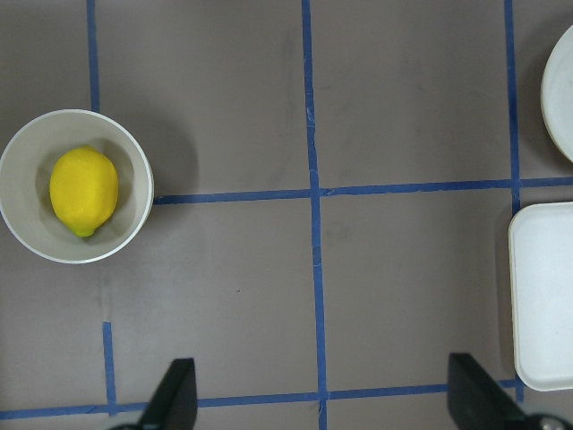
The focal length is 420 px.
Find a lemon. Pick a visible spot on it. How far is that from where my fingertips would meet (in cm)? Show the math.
Where the fingertips would meet: at (318, 365), depth ≈ 16.0 cm
Lemon: at (83, 190), depth ≈ 41.6 cm
Forward = object depth − fingertip depth = 41.6 − 16.0 = 25.6 cm
Right of the fingertips ≈ -21.6 cm
Down from the fingertips ≈ -8.2 cm
Straight-line distance = √(forward² + right² + down²) = √(25.6² + (-21.6)² + (-8.2)²) = 34.5 cm
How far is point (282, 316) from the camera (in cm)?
48.6
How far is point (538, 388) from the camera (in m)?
0.490
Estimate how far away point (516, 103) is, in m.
0.487
